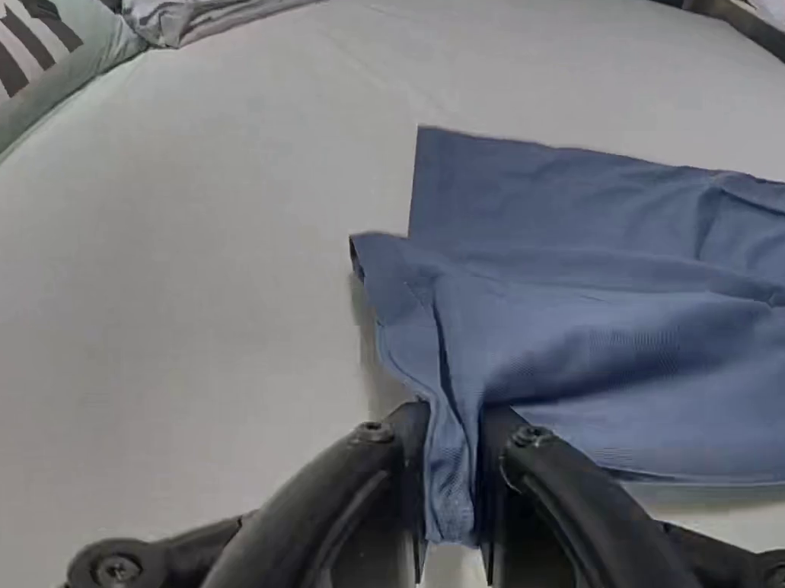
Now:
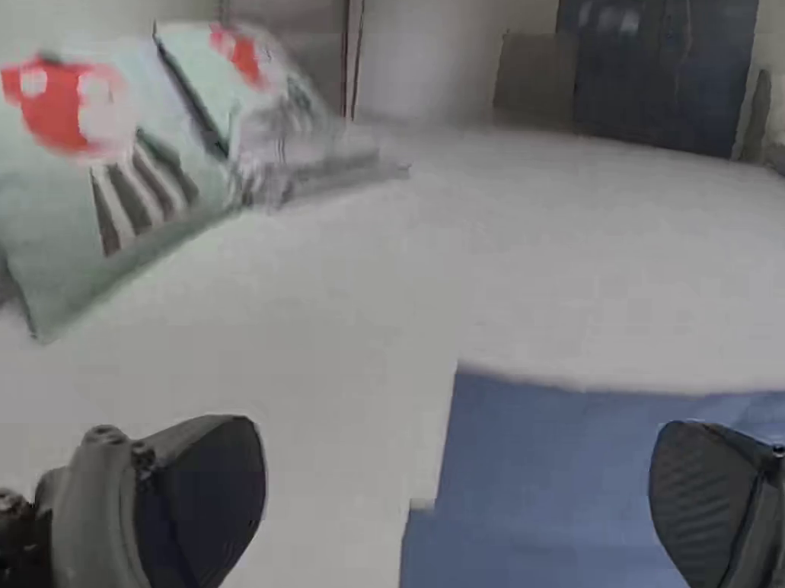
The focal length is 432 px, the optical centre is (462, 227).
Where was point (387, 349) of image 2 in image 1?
[296, 173]
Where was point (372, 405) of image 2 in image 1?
[275, 242]
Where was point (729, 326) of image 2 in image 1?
[708, 153]
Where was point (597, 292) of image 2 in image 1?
[554, 106]
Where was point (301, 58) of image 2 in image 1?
out of view
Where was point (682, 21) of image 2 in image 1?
out of view
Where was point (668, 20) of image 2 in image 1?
out of view
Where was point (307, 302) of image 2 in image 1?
[201, 133]
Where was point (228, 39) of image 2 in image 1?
out of view
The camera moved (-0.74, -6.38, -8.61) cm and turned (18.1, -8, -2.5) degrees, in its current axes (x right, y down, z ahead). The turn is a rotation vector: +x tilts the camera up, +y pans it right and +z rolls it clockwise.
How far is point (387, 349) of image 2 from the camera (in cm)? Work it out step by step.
In image 1: (296, 173)
Lens distortion: too large to triangulate
Estimated depth ≈ 40.8 cm
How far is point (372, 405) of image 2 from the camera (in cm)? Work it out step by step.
In image 1: (275, 242)
Lens distortion: too large to triangulate
Estimated depth ≈ 34.2 cm
